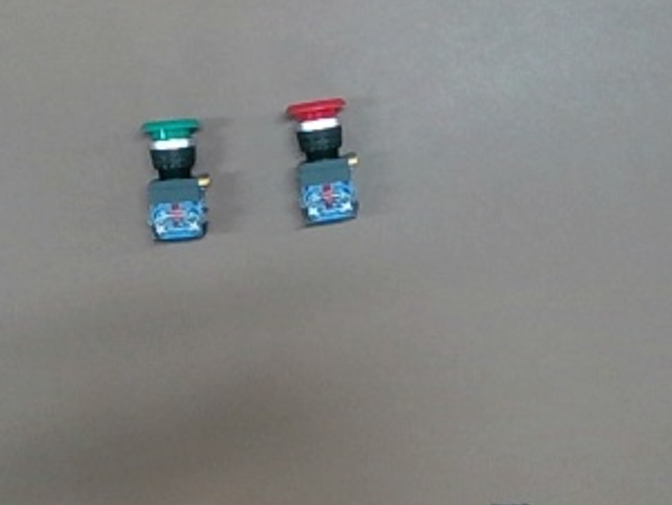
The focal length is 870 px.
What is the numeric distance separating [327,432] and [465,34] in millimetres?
283

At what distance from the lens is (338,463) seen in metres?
0.60

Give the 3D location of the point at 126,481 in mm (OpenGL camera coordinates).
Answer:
(-147, -160, -605)

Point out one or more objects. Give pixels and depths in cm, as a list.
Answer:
- green-capped button (173, 182): 55.4 cm
- red-capped button (318, 168): 54.9 cm

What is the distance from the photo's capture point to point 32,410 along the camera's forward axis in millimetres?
601

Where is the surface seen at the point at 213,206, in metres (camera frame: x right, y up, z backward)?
(-0.083, 0.031, -0.582)

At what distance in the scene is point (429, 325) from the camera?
58.8cm

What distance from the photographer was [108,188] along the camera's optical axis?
1.909 ft

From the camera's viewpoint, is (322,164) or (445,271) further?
(445,271)

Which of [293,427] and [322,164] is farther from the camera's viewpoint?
[293,427]

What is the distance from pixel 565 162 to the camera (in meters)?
0.57

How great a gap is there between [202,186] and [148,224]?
2.14 inches

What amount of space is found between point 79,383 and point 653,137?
421mm

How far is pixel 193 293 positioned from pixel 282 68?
16.4 cm

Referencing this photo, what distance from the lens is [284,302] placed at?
589 millimetres

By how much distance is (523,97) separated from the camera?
0.57 metres

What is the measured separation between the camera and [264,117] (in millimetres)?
574
